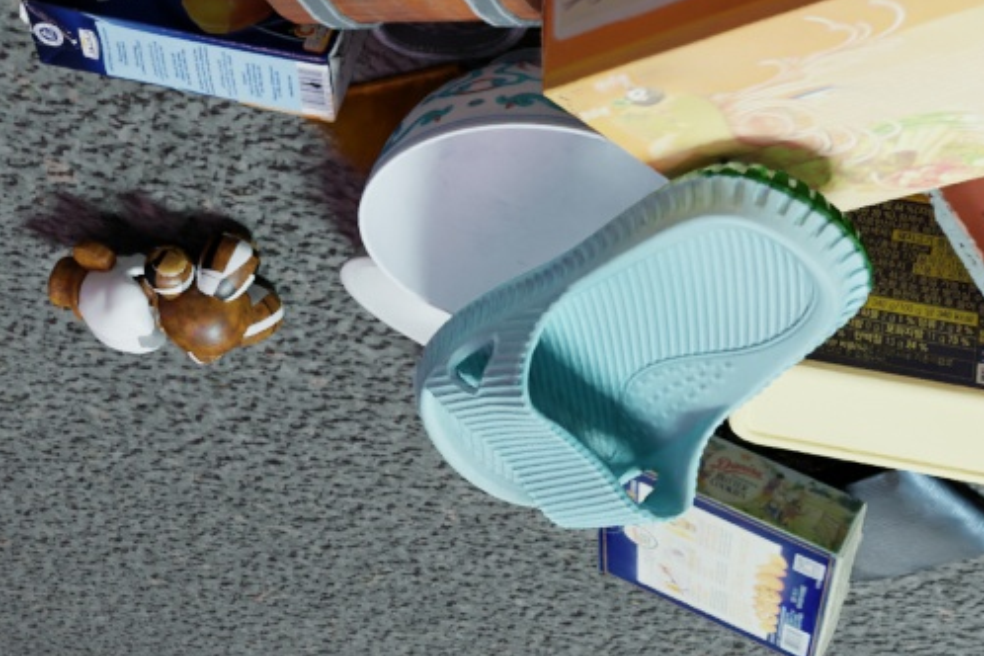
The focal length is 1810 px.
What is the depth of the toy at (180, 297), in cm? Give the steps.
Edges: (48, 301), (274, 286)
Actual span ~ 12.0 cm
Apparent span = sqrt((274 - 48)**2 + (301 - 286)**2) = 226 px
Depth = focal length * actual span / apparent span = 1810 * 12.0 / 226 = 96.1 cm
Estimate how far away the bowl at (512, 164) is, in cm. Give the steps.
Edges: (375, 263), (581, 121)
Actual span ~ 10.4 cm
Apparent span = sqrt((581 - 375)**2 + (263 - 121)**2) = 250 px
Depth = focal length * actual span / apparent span = 1810 * 10.4 / 250 = 75.3 cm
